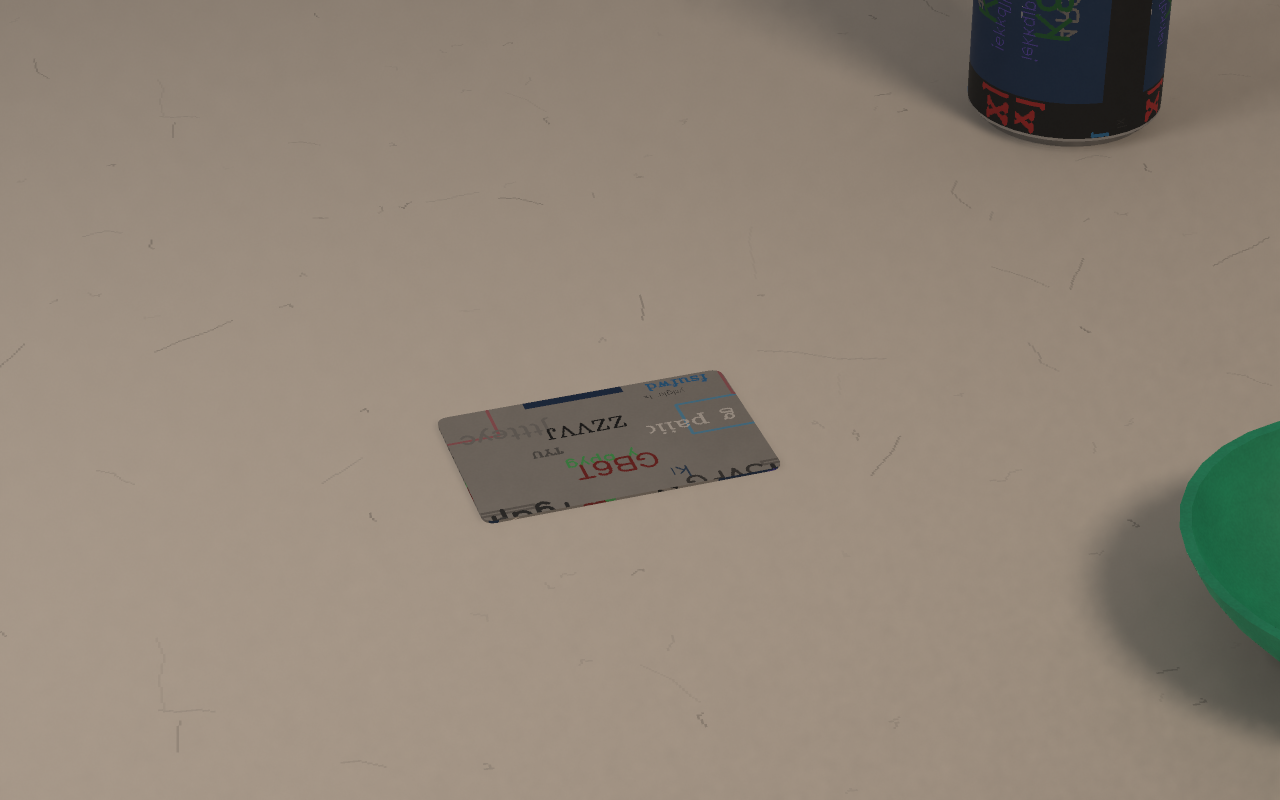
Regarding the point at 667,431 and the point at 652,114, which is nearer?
the point at 667,431

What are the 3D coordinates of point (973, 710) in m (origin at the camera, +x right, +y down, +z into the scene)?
(0.082, 0.076, 0.677)

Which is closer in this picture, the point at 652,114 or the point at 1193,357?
the point at 1193,357

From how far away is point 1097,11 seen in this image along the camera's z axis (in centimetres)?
89.7

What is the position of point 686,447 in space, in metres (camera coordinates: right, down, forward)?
(0.013, 0.013, 0.775)

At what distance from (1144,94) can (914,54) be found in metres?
0.099

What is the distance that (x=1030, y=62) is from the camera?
91.2 centimetres

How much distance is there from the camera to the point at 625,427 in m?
0.784

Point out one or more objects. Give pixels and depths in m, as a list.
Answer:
- card (605, 446): 0.776 m

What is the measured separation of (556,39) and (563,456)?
27.4 cm

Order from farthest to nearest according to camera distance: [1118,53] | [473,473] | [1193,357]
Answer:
[1118,53], [1193,357], [473,473]

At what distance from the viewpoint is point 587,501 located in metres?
0.753

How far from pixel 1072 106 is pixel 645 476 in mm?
240

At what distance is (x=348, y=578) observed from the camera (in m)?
0.725

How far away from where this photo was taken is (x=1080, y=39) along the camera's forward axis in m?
0.902

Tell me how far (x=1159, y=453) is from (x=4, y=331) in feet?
1.130

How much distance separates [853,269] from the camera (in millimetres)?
860

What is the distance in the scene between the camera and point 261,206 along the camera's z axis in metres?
0.897
